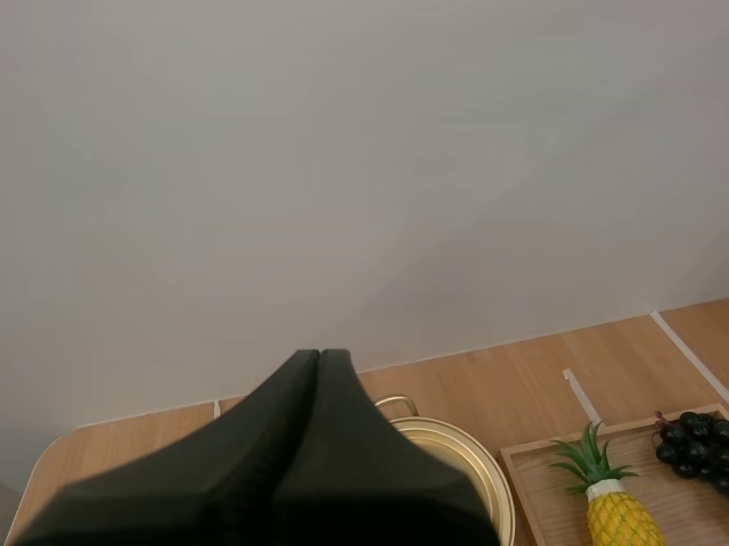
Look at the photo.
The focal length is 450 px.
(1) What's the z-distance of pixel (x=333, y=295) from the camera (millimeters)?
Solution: 489 millimeters.
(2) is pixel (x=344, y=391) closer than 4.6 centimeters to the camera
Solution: No.
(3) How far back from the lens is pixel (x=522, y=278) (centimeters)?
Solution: 52.7 centimeters.
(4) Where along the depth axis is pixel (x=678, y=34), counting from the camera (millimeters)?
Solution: 357 millimeters.
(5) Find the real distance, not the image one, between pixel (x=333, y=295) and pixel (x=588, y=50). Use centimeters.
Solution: 32.8 centimeters.
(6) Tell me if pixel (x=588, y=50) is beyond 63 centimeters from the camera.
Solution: No.
